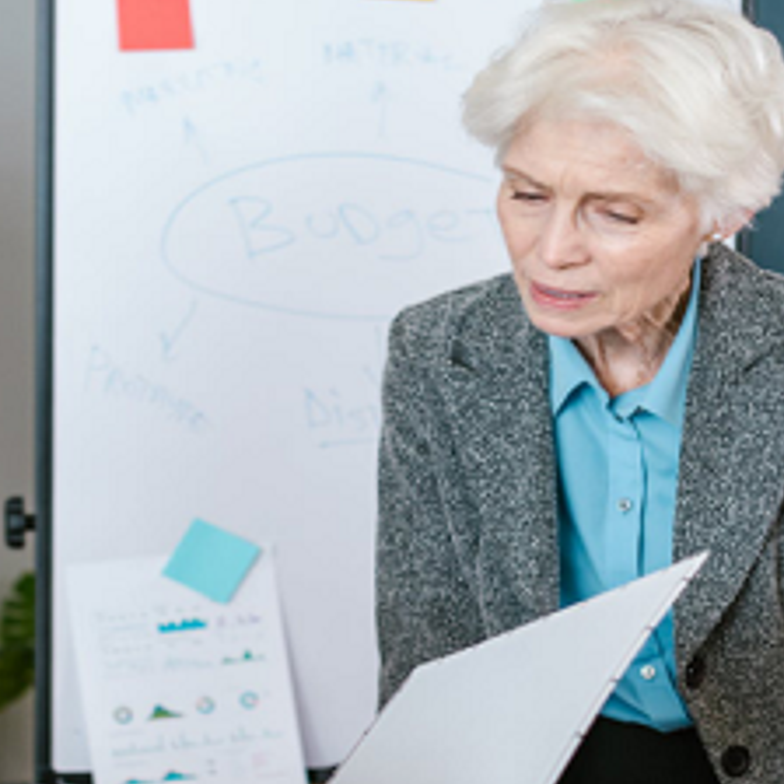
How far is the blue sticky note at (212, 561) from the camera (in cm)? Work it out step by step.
Opposite edges: (177, 543), (245, 579)
Physical size ≈ 9.3 cm
Apparent size = √((245 - 177)² + (579 - 543)²) = 77 px
Focal length ≈ 1980 px
Depth = focal length · physical size / apparent size = 1980 · 9.3 / 77 = 239.1 cm
